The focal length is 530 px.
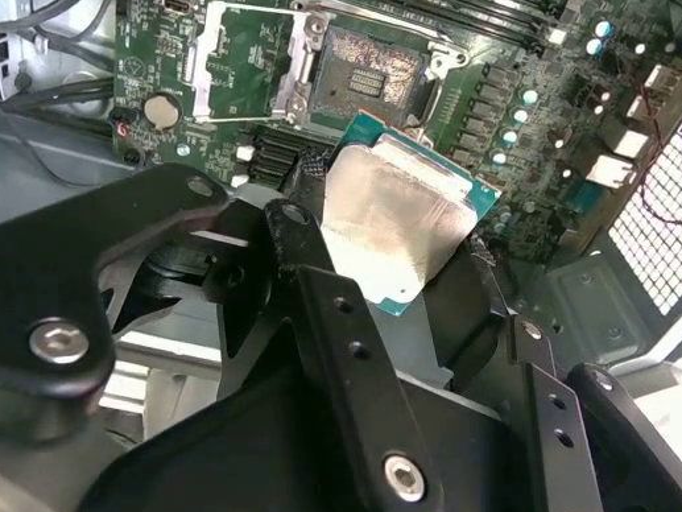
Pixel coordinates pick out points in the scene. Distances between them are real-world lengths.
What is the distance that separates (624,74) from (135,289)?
0.966ft

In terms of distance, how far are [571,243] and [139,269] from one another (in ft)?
0.982

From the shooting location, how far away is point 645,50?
28.1 cm

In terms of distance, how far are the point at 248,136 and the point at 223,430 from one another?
0.270 meters

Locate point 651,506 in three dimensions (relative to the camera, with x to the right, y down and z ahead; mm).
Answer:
(54, 43, 89)

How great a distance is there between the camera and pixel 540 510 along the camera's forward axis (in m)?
0.068

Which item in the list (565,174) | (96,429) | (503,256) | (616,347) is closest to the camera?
(96,429)

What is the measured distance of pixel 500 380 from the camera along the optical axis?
104 millimetres

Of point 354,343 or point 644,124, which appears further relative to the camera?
point 644,124

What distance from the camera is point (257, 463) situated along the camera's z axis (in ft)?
0.210

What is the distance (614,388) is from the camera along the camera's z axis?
10.9 centimetres

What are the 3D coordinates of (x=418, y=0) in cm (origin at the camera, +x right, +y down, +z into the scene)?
(4.1, -13.6, 27.4)

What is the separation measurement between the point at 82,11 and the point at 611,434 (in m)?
0.333

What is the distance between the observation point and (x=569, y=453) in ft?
0.264

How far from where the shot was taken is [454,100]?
12.04 inches

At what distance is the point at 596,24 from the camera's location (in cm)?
27.7

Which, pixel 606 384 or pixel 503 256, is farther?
pixel 503 256

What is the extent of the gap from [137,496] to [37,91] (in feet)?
1.107

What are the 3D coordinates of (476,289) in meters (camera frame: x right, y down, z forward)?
(0.034, 0.009, 0.132)

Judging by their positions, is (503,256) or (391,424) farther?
(503,256)

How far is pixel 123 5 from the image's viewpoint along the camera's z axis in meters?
0.280

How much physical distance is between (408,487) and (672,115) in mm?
294

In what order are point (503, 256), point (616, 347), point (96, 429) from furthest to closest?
point (503, 256) → point (616, 347) → point (96, 429)
